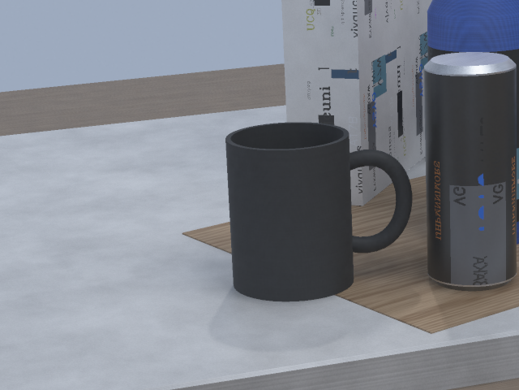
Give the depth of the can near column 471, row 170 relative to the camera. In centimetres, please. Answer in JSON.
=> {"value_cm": 86.3}
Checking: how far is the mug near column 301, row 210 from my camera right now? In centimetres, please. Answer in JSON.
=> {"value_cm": 86.9}
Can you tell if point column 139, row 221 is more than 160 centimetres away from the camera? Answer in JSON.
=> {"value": false}
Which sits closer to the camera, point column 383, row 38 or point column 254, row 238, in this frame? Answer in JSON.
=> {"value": "point column 254, row 238"}
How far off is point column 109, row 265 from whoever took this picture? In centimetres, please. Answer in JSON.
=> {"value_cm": 97.1}
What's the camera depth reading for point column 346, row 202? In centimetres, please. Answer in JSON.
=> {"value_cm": 89.0}
